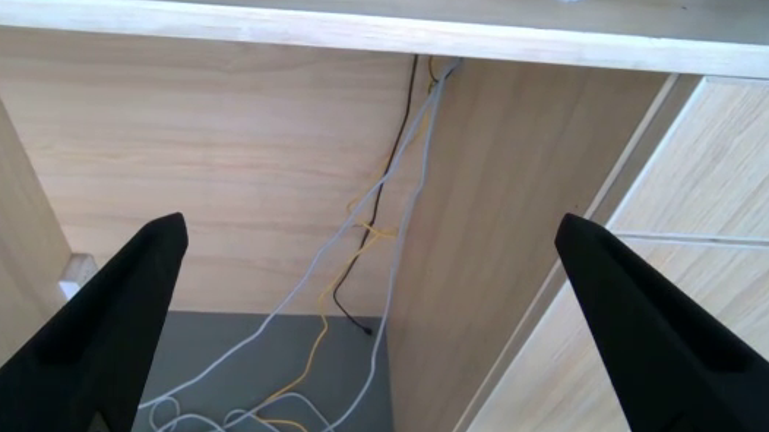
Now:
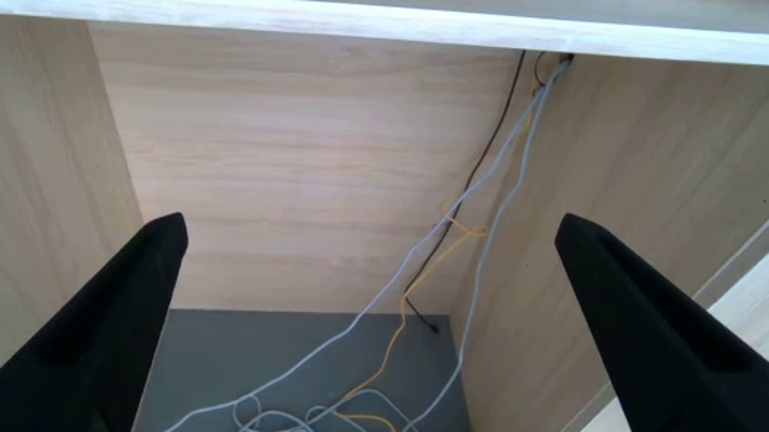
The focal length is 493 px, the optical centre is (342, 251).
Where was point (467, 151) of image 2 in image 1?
[376, 150]
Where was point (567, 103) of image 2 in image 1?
[459, 99]
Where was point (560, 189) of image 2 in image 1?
[455, 190]
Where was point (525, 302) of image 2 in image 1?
[429, 307]
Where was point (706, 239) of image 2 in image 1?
[540, 244]
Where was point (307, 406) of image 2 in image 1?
[227, 409]
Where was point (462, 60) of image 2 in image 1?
[357, 55]
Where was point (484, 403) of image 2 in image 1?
[402, 410]
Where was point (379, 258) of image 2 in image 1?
[303, 259]
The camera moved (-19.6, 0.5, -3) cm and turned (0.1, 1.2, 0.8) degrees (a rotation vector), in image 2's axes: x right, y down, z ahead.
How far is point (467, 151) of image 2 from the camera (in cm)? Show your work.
Same point in image 1: (376, 150)
Lens distortion: small
With the camera's turn undone = (376, 150) rotated by (-0.1, -1.2, -0.8) degrees = (364, 151)
Disparity in x = 364 - 467 = -103 px
Pixels from centre = 364 - 342 = 22 px
Depth = (focal length * move right - pixels from centre * move ahead) / disparity = (493 * (-19.6) - 22 * (-3)) / (-103) = (-9662.8 - (-66)) / (-103) = -9596.8 / (-103) = 93.2 cm
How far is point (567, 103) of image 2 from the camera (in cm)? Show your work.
Same point in image 1: (459, 99)
Lens distortion: small
With the camera's turn undone = (459, 99) rotated by (-0.1, -1.2, -0.8) degrees = (446, 99)
Disparity in x = 446 - 567 = -121 px
Pixels from centre = 446 - 342 = 104 px
Depth = (focal length * move right - pixels from centre * move ahead) / disparity = (493 * (-19.6) - 104 * (-3)) / (-121) = (-9662.8 - (-312)) / (-121) = -9350.8 / (-121) = 77.3 cm
